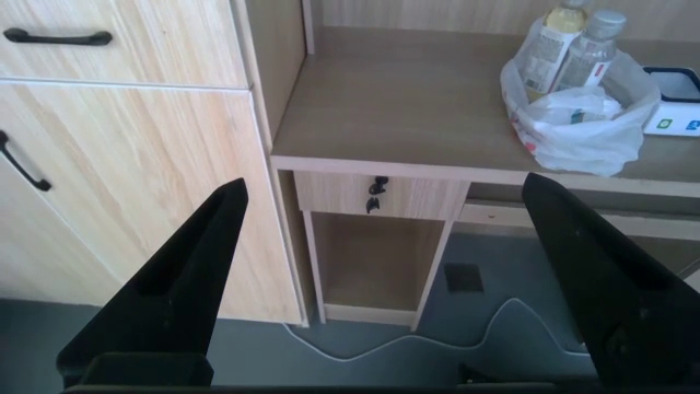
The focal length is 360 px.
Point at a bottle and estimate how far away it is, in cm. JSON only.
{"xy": [592, 53], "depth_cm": 47.6}
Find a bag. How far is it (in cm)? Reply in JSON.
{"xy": [580, 137], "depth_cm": 50.5}
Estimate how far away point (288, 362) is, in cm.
100.3
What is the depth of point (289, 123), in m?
0.61
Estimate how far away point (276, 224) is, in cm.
67.7
